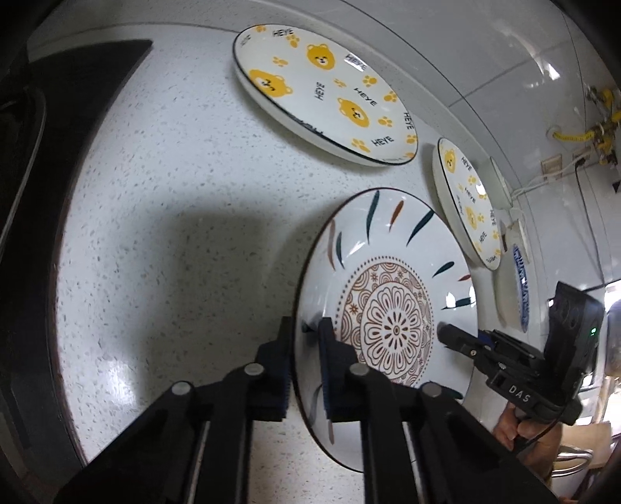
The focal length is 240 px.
- Which is nearer to us in this shot, the point at (489, 285) or the point at (265, 101)?
A. the point at (265, 101) B. the point at (489, 285)
- A
- What's the depth to the point at (149, 275)?
A. 3.9 centimeters B. 9.7 centimeters C. 6.1 centimeters D. 15.4 centimeters
- B
- Please estimate how far the point at (499, 367) lies from the point at (149, 275).
A. 24.3 centimeters B. 15.1 centimeters
- A
- Estimate depth: the point at (198, 233).
A. 11.4 centimeters B. 21.1 centimeters
- A
- What depth does the camera see the point at (499, 367) at?
A. 6.5 centimeters B. 3.3 centimeters C. 12.8 centimeters D. 25.1 centimeters
- C
- Say the depth of the point at (265, 283).
A. 12.7 centimeters B. 23.7 centimeters C. 6.9 centimeters D. 43.9 centimeters
- A
- Tell me the distance between the camera and the point at (349, 173).
A. 18.0 centimeters B. 26.4 centimeters
- A
